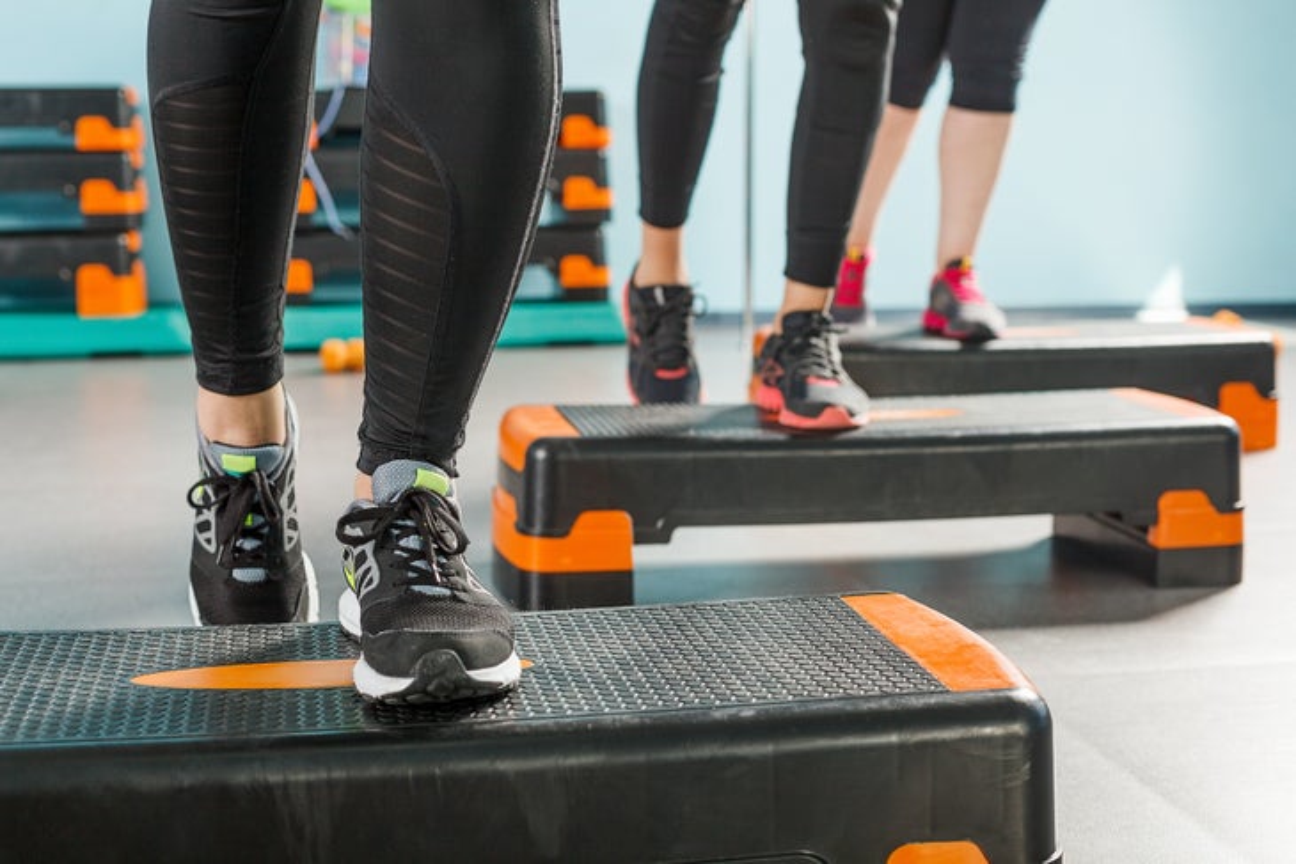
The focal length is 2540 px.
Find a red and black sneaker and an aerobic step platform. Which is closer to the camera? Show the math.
Red and black sneaker: at (661, 345), depth ≈ 287.8 cm
Aerobic step platform: at (867, 474), depth ≈ 247.9 cm
Depths: 247.9 < 287.8
Answer: aerobic step platform
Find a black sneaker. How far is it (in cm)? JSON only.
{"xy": [419, 595], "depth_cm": 183.7}
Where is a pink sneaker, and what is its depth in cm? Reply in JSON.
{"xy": [961, 306], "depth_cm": 327.0}
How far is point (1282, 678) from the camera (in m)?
2.232
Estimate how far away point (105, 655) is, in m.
1.913
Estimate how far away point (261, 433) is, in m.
2.110
